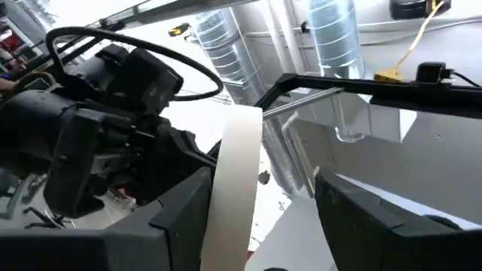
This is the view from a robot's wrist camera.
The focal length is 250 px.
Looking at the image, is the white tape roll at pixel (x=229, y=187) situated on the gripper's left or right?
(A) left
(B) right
A
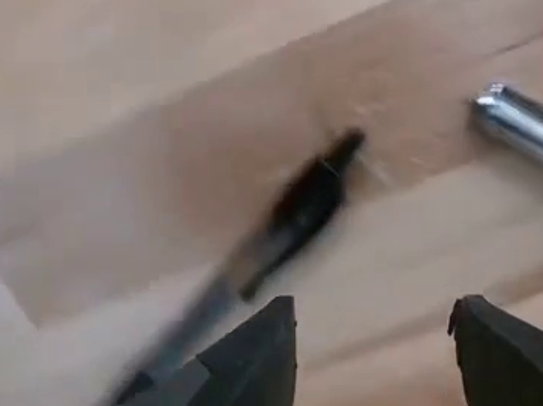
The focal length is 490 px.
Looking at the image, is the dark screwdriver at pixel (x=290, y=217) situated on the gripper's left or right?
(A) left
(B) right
A
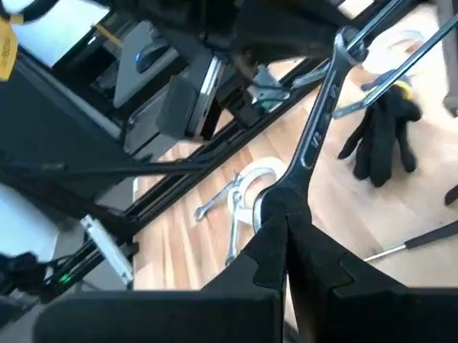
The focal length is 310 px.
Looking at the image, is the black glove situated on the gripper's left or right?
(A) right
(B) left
A
